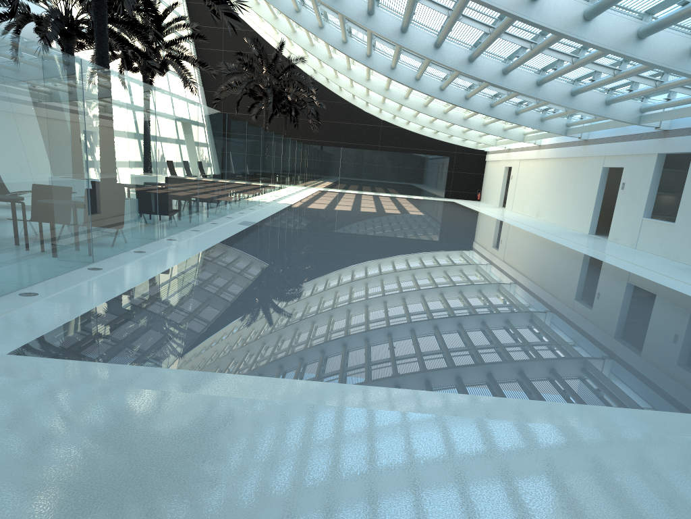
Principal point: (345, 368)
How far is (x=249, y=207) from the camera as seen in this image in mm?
19843

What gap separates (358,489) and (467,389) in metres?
2.04

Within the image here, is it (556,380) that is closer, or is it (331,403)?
(331,403)

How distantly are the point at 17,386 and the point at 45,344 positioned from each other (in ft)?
3.68

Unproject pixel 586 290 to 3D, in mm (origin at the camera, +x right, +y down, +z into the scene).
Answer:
(4088, -1339, 9997)

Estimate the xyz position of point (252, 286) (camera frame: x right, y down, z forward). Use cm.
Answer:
(-128, -114, 811)

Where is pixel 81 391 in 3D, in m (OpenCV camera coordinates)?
(-1.84, 0.16, 4.10)

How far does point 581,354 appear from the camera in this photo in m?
6.19

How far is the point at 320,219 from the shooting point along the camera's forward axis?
59.8 ft

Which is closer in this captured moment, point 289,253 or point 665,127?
point 289,253

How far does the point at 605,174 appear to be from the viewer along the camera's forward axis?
20118mm

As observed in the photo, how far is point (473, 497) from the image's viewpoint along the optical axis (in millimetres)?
3177

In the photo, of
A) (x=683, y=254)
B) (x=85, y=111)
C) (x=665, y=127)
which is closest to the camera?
(x=85, y=111)

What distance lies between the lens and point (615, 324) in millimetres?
7709

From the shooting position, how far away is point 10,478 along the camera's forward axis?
9.79ft

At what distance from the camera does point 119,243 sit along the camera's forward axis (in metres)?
9.36

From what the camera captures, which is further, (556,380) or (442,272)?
(442,272)

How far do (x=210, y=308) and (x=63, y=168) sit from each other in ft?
9.15

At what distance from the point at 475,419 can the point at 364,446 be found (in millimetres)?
974

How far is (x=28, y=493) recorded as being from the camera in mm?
2872

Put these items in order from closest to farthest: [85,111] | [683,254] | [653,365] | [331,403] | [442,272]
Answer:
[331,403], [653,365], [85,111], [442,272], [683,254]

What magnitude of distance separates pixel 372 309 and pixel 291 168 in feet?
83.5

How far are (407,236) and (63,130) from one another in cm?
983
